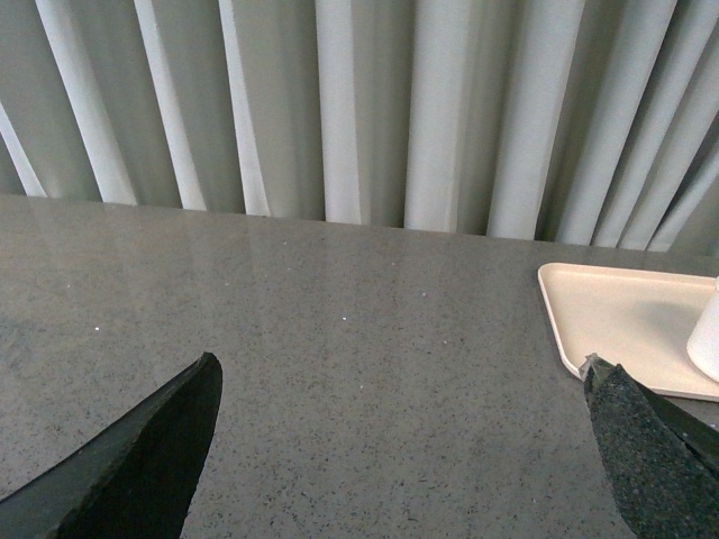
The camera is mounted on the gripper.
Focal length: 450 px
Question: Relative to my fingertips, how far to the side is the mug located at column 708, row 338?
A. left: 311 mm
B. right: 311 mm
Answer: B. right: 311 mm

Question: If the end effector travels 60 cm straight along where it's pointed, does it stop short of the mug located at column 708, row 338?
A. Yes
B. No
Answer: B. No

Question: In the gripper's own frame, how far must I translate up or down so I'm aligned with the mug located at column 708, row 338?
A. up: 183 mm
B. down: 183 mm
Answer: B. down: 183 mm

